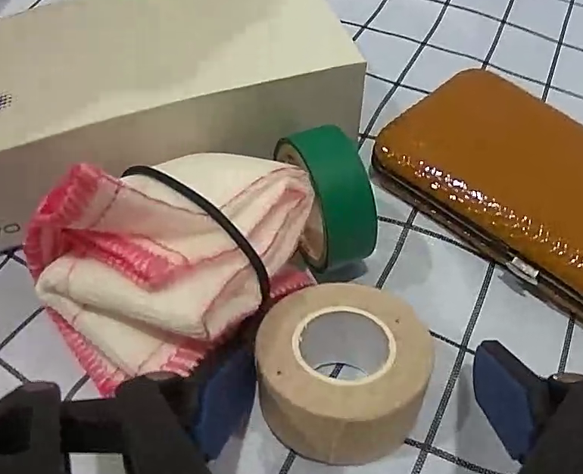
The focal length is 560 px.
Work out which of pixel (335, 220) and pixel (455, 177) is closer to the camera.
pixel (335, 220)
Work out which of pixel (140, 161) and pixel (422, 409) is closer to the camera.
pixel (422, 409)
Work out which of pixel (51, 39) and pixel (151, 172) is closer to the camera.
pixel (151, 172)
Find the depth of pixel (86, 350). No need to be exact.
17 centimetres
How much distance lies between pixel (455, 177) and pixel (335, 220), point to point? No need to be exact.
6 centimetres
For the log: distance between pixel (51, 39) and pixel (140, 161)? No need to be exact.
7 centimetres
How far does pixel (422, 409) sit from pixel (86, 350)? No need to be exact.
11 centimetres
